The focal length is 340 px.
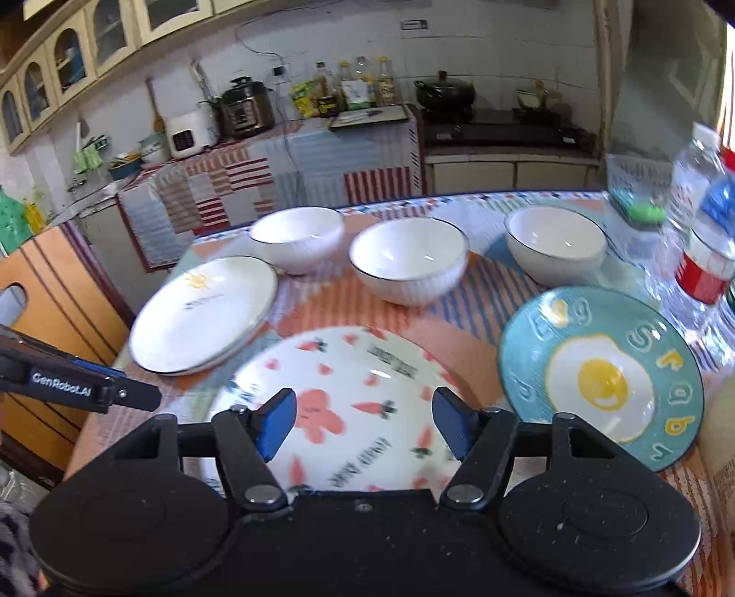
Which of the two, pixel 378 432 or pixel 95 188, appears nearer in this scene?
pixel 378 432

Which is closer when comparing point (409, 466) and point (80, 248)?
point (409, 466)

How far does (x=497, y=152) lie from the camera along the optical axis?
3.667 ft

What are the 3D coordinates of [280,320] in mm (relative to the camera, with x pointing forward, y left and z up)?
(383, 95, -2)

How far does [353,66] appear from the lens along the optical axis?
1225 millimetres

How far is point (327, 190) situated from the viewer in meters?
1.243

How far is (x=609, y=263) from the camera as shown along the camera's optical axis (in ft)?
1.183

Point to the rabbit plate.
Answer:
[349, 409]

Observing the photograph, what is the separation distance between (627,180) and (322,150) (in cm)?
104.6

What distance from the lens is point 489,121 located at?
1141 mm

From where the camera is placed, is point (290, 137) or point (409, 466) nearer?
point (409, 466)

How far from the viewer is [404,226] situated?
15.17 inches

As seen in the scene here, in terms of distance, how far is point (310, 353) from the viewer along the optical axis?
30.5cm

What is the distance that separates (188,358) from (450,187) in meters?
1.147

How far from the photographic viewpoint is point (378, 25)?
3.583 feet

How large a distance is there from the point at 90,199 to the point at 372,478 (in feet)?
6.785

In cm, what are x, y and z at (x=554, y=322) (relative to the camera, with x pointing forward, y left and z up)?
(29.2, -18.0, -0.3)

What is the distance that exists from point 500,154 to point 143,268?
1.721 meters
